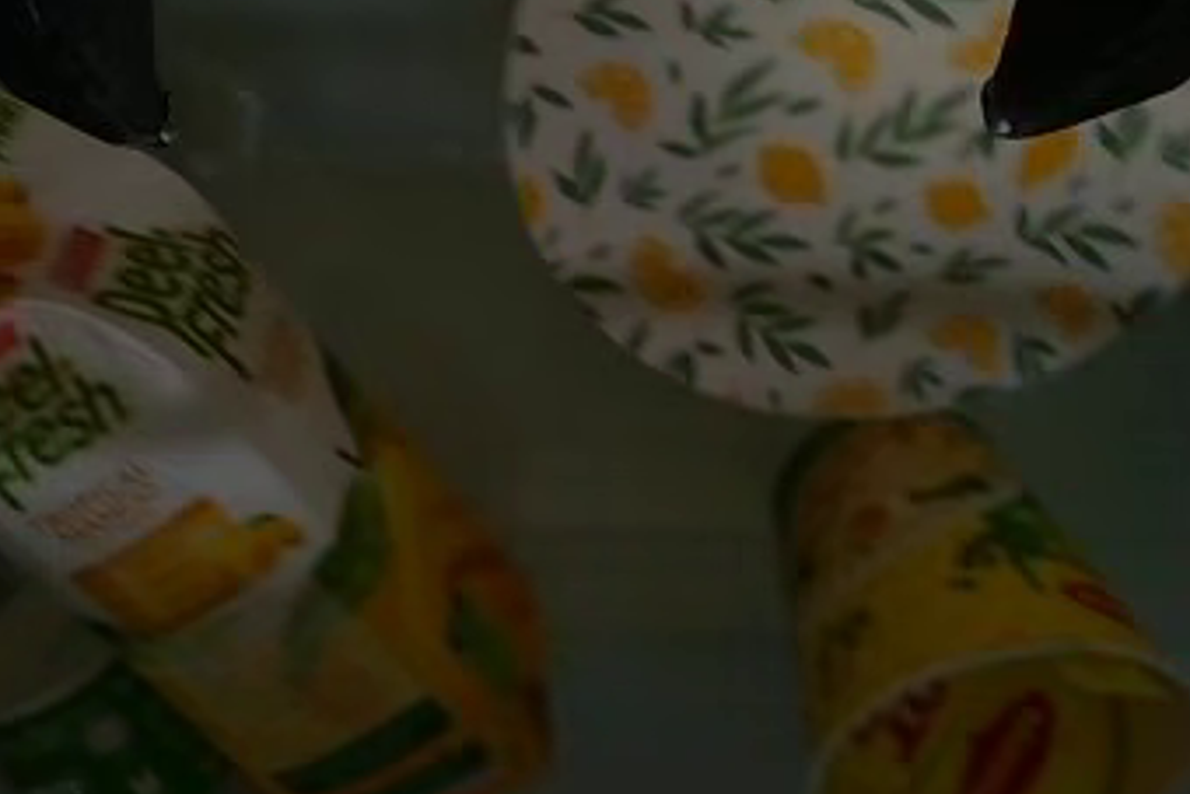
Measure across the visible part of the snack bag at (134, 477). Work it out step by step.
Actual size: about 5.4 cm
Endpoints: (42, 578), (288, 310)
Size in the image = sqrt((288 - 42)^2 + (578 - 310)^2) = 364 px
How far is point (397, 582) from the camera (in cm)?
21.4
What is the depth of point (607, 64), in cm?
21.2
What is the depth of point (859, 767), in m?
0.22
